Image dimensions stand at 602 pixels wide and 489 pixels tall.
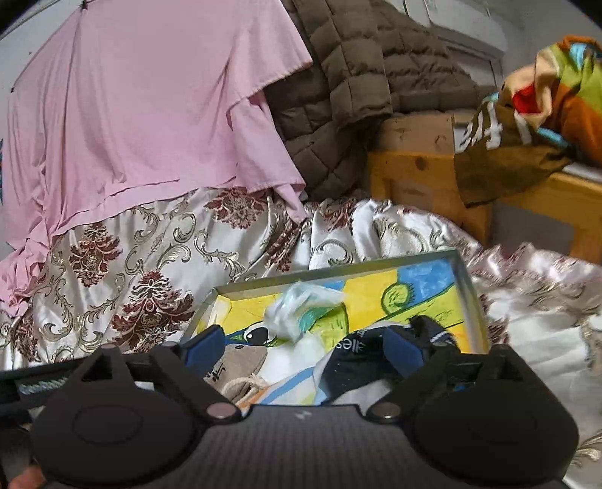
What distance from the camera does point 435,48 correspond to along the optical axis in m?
0.585

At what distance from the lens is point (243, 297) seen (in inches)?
16.50

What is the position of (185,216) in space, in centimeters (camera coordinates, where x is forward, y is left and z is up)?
(54.9, 24.1, 6.1)

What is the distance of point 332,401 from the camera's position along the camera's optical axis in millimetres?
173

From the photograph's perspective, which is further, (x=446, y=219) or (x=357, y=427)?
(x=446, y=219)

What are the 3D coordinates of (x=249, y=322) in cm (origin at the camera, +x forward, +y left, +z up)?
(37.8, 7.2, -10.9)

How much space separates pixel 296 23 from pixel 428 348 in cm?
76.0

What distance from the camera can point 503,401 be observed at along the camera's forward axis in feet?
0.151

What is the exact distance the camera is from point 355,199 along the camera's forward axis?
62.7 cm

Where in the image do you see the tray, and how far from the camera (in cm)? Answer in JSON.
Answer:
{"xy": [339, 269], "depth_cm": 35.9}

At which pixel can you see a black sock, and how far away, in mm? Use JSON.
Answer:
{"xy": [354, 362], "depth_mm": 183}

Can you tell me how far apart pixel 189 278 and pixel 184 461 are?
48.0cm

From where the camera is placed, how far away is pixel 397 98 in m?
0.532

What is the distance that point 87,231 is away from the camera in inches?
21.88

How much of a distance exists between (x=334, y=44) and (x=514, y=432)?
667mm

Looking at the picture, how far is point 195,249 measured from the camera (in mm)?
519

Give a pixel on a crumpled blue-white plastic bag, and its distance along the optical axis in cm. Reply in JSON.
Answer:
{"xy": [297, 312], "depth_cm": 32.0}

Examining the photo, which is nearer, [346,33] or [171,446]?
[171,446]

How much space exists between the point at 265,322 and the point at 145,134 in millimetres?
786

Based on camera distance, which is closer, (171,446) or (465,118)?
(171,446)
